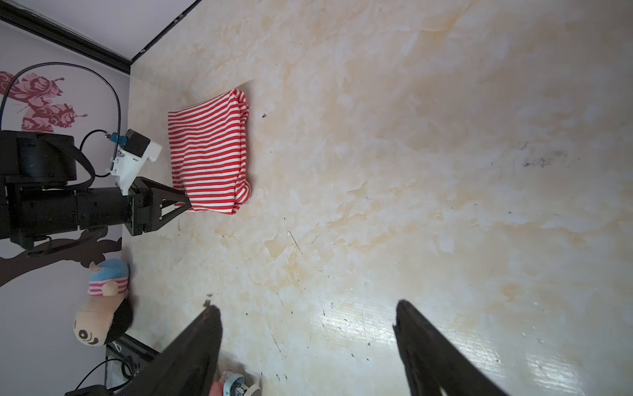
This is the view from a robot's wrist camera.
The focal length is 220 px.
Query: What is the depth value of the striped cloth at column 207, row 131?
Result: 39.8 cm from the camera.
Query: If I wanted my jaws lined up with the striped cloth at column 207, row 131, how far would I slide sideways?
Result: Estimate: 17.5 cm left.
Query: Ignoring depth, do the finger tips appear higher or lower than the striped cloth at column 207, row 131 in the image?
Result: In the image, the finger tips appear lower than the striped cloth at column 207, row 131.
